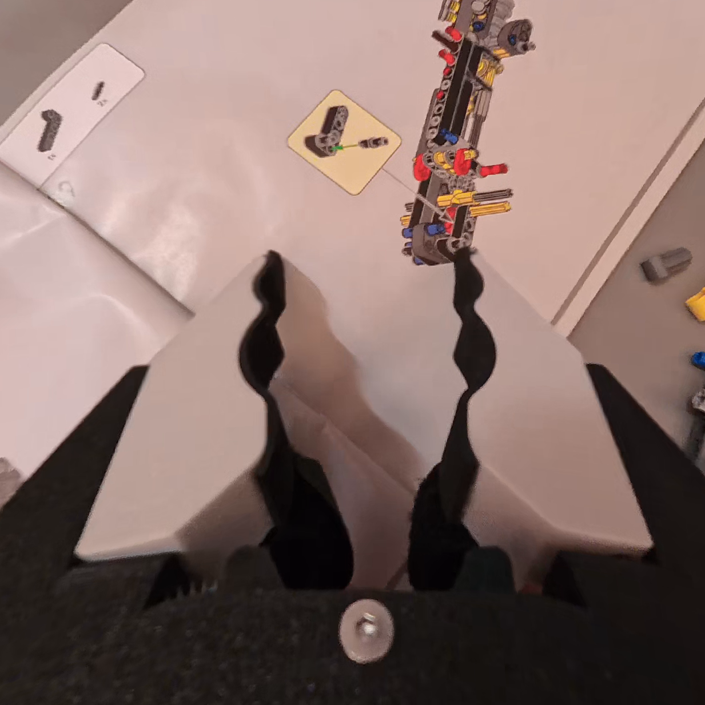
Query: Is point x=556, y=285 out past 70 millimeters from the camera? (Y/N)
Result: Y
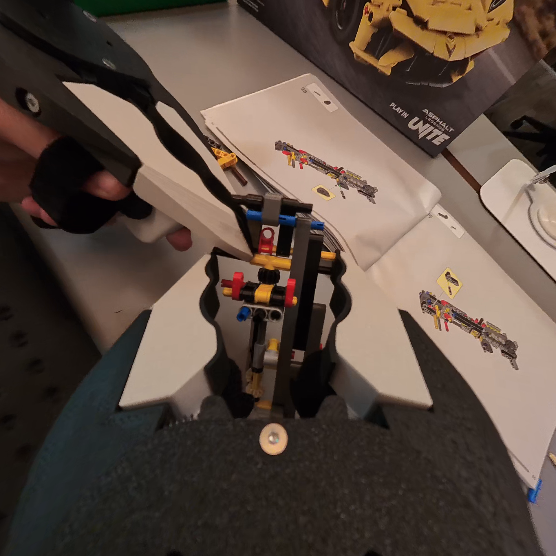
Query: Is point x=537, y=272 out past 200 millimeters from the camera? (Y/N)
Result: Y
